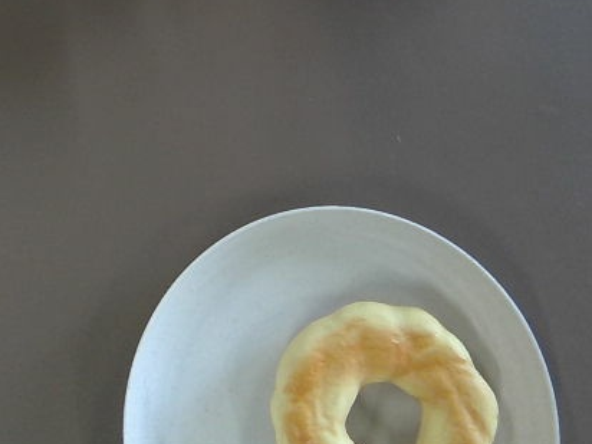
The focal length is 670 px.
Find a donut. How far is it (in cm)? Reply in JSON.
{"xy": [370, 342], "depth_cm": 29.4}
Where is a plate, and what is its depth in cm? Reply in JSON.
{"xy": [220, 331], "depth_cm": 31.8}
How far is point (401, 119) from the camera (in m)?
0.346
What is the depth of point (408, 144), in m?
0.343
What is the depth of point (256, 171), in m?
0.340
